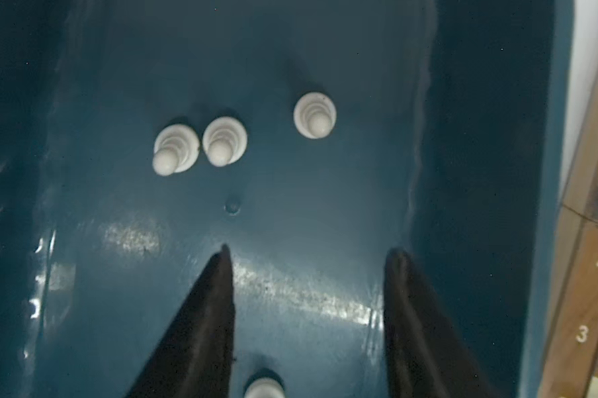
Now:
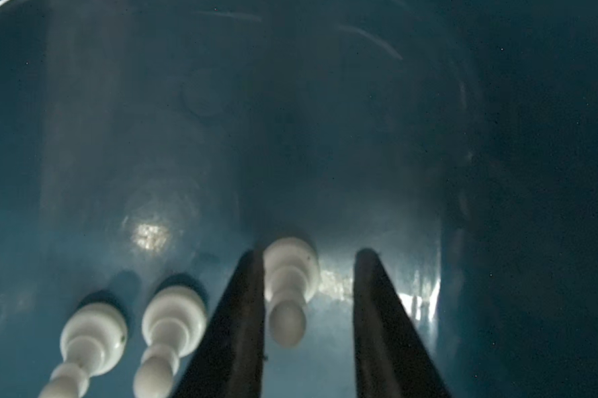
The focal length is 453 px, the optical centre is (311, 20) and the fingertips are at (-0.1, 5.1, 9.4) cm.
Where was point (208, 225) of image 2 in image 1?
[253, 78]
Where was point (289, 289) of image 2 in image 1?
[313, 120]
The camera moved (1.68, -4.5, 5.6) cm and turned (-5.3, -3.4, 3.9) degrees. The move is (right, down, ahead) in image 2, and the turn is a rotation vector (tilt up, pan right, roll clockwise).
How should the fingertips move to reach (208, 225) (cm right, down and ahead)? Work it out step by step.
Match in image 1: (253, 78)
Lens distortion: small
Corrected for the turn = (253, 78) rotated by (5.3, 3.4, -3.9) degrees = (283, 38)
Shift in y = 38 - 225 = -187 px
Pixels from centre = 38 - 20 = 18 px
Depth = (focal length * move down - pixels from centre * move ahead) / shift = (453 * (-4.5) - 18 * 5.6) / (-187) = (-2038.5 - 100.8) / (-187) = -2139.3 / (-187) = 11.4 cm
Right of the camera ~ -2.6 cm
Down from the camera ~ 4.8 cm
Offset = (right, down, depth) - fingertips = (-2.6, 4.8, 11.4) - (-0.1, 5.1, 9.4) = (-2.5, -0.3, 2.0) cm
Between the fingers? no
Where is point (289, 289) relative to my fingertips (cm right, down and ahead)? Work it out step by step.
Match in image 1: (313, 120)
Lens distortion: small
Corrected for the turn = (313, 120) rotated by (5.3, 3.4, -3.9) degrees = (345, 76)
Shift in y = 76 - 289 = -213 px
Pixels from centre = 76 - 20 = 56 px
Depth = (focal length * move down - pixels from centre * move ahead) / shift = (453 * (-4.5) - 56 * 5.6) / (-213) = (-2038.5 - 313.6) / (-213) = -2352.1 / (-213) = 11.0 cm
Right of the camera ~ -0.5 cm
Down from the camera ~ 6.1 cm
Offset = (right, down, depth) - fingertips = (-0.5, 6.1, 11.0) - (-0.1, 5.1, 9.4) = (-0.4, 1.0, 1.6) cm
Between the fingers? maybe
